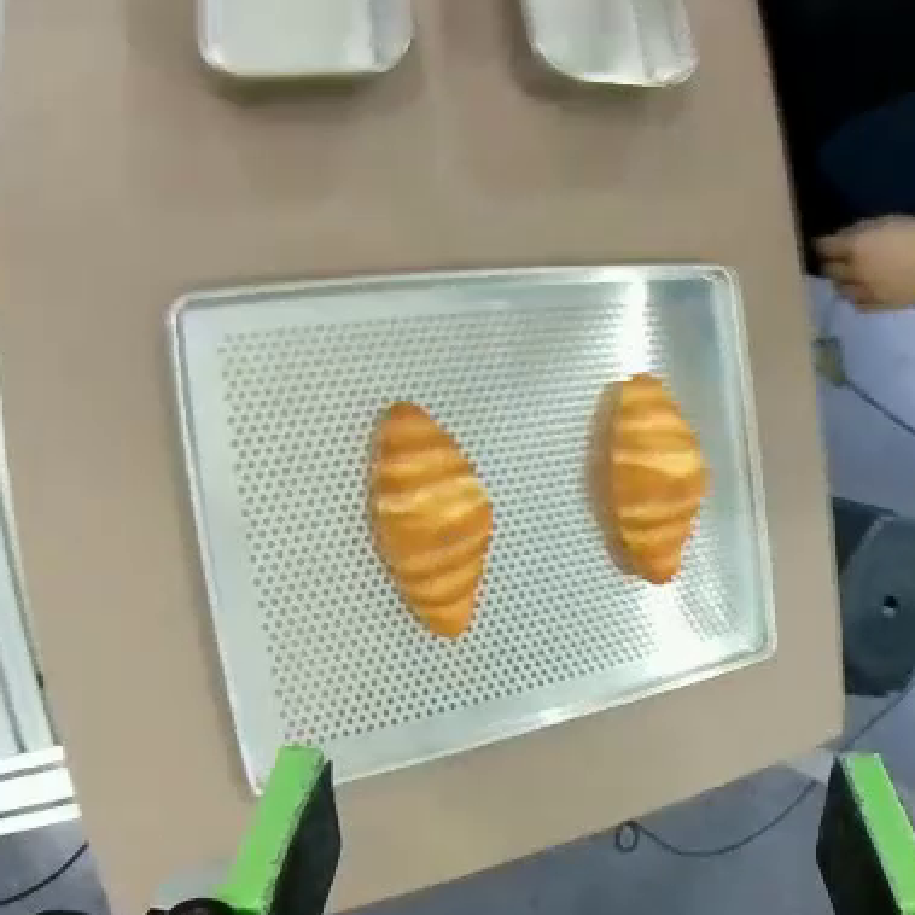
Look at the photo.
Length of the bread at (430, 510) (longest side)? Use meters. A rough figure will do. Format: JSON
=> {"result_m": 0.13}
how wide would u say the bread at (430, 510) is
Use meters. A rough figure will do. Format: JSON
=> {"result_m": 0.07}
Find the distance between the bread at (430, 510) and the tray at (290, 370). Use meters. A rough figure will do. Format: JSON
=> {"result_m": 0.12}
